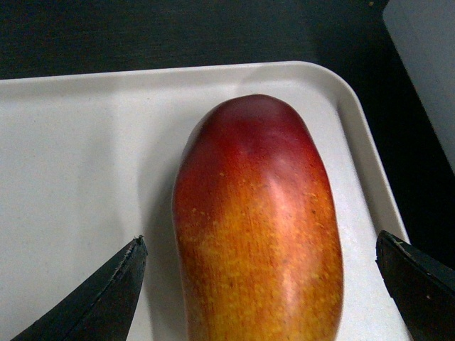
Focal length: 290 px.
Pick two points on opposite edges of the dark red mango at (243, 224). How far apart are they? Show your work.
Real span ≈ 5.3 cm
Edge pixels: (176, 233), (334, 212)
Span in pixels = √((334 - 176)² + (233 - 212)²) = 159 px
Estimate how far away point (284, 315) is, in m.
0.079
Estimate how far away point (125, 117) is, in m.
0.158
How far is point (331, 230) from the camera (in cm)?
9.2
